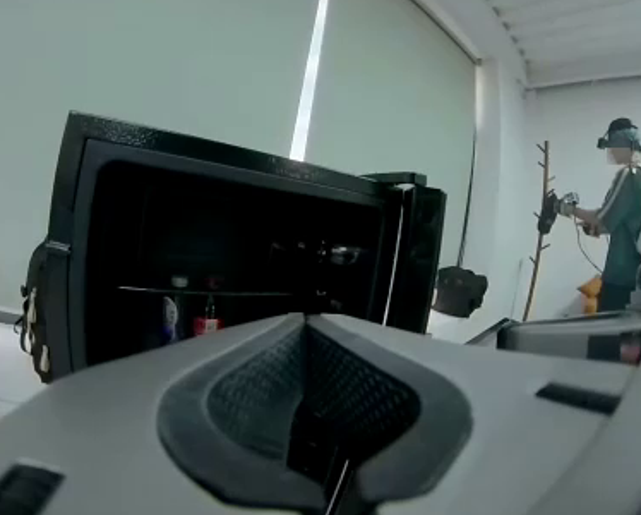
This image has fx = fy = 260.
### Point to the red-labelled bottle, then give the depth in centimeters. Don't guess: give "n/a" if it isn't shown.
(209, 316), 49.7 cm

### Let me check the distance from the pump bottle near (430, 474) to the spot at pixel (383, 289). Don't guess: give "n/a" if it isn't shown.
n/a

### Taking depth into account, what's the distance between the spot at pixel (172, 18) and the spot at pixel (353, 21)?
94.8 cm

